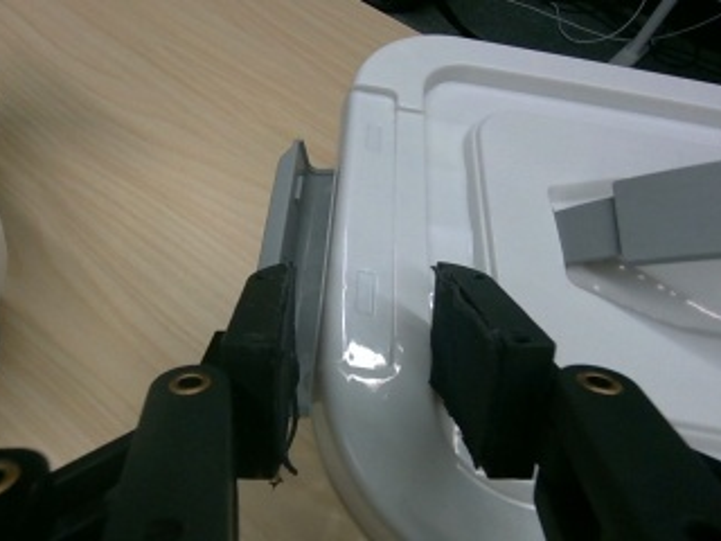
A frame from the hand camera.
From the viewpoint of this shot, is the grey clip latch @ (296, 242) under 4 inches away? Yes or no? No
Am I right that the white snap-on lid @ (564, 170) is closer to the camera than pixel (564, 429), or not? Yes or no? No
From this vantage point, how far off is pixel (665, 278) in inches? The camera is separated from pixel (665, 278) by 6.7 inches.
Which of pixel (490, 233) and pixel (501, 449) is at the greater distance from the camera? From the camera's viewpoint, the farther of pixel (490, 233) and pixel (501, 449) is pixel (490, 233).
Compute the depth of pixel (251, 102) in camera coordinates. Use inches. From where the picture was taken, pixel (251, 102) is about 13.3 inches away.
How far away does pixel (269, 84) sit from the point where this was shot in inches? In this image, the depth of pixel (269, 84) is roughly 13.8 inches.
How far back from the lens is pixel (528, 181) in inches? Pixel (528, 181) appears at a camera distance of 7.0 inches.
